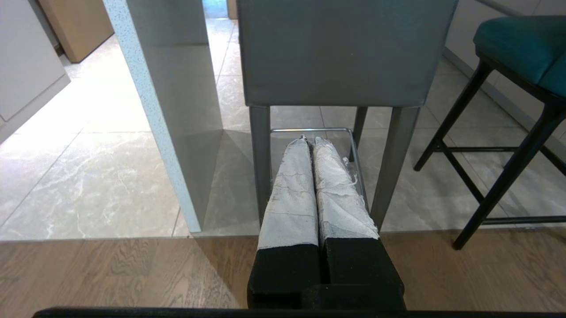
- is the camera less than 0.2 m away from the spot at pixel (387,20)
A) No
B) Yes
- A
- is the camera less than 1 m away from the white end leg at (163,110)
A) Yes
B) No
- A
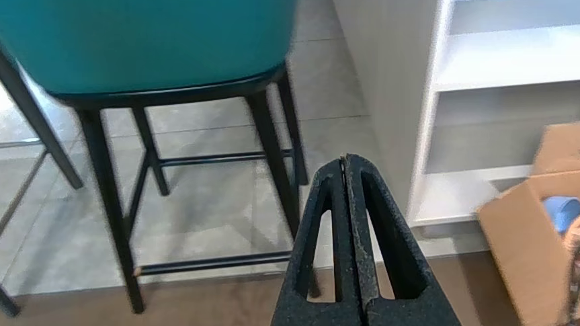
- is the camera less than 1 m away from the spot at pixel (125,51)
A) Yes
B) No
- A
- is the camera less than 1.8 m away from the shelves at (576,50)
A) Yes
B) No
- A
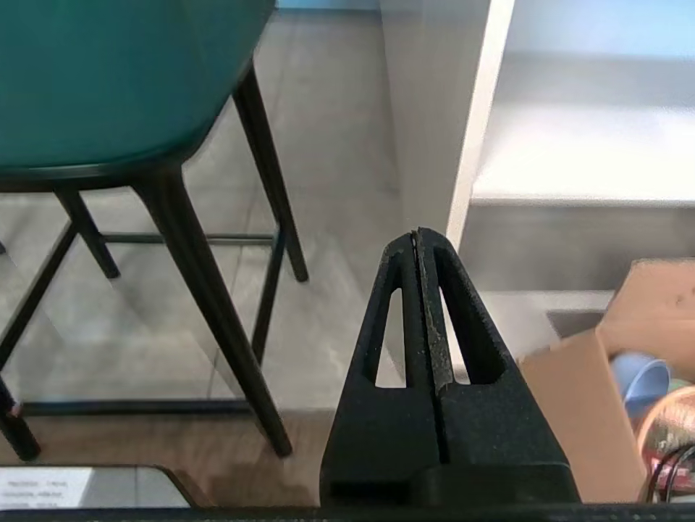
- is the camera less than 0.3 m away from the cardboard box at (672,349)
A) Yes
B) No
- B
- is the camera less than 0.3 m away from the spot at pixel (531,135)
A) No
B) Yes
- A
